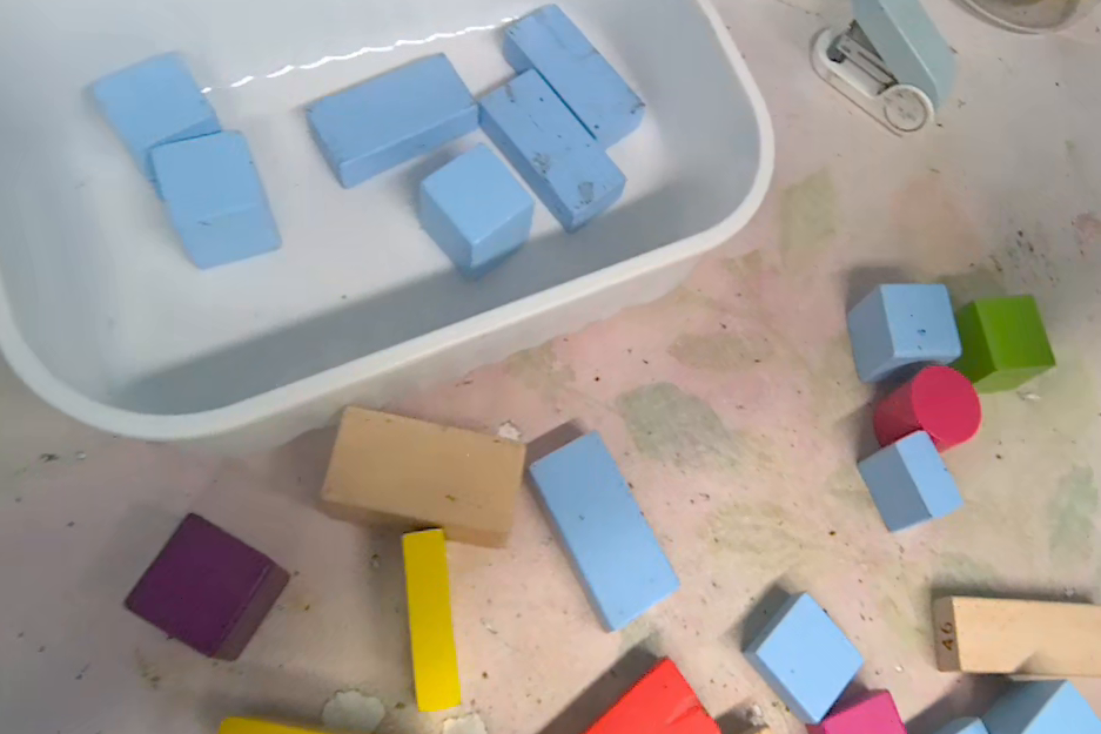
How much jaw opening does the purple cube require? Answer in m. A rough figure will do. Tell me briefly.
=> Something like 0.03 meters.
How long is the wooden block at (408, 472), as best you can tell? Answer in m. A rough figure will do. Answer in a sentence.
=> I'd put the wooden block at (408, 472) at 0.06 meters.
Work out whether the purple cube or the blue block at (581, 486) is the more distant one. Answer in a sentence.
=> It would be the blue block.
